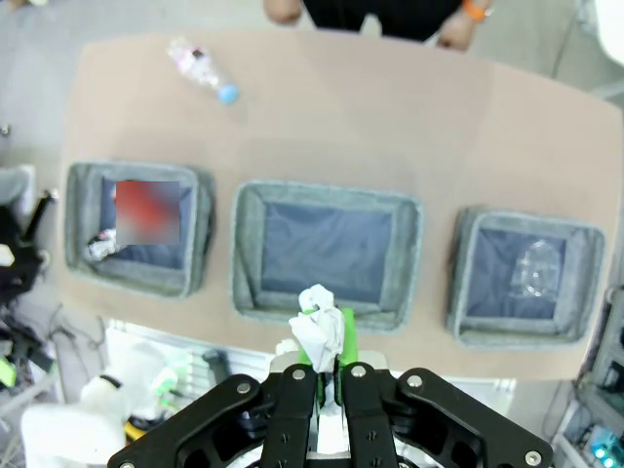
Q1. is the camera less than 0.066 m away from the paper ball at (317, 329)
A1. no

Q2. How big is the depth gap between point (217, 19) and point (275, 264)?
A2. roughly 0.812 m

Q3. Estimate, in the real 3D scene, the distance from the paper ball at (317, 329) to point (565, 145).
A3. roughly 0.674 m

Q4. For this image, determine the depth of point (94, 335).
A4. roughly 1.715 m

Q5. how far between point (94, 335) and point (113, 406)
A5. roughly 1.415 m

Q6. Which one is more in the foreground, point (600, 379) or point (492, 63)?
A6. point (492, 63)

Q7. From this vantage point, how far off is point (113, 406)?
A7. roughly 0.585 m

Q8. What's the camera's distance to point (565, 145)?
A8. roughly 0.544 m

